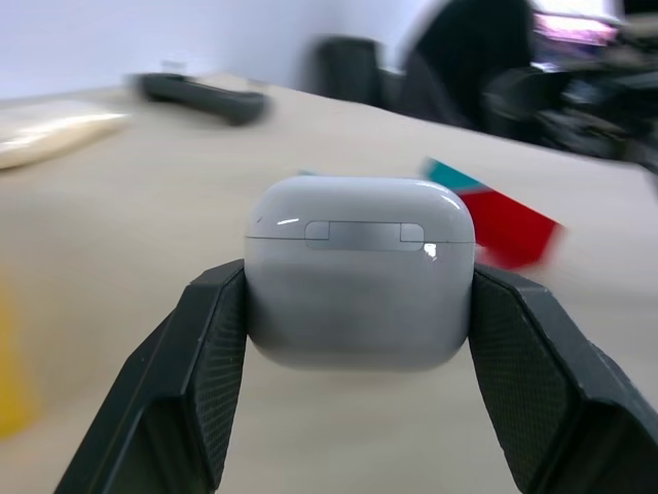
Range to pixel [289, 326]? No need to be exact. Pixel [289, 326] sits about 9 centimetres away.
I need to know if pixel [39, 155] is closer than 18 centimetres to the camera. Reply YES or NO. NO.
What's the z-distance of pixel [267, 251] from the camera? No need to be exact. Roughly 9 centimetres.
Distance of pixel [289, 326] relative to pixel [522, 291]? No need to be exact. ~5 centimetres
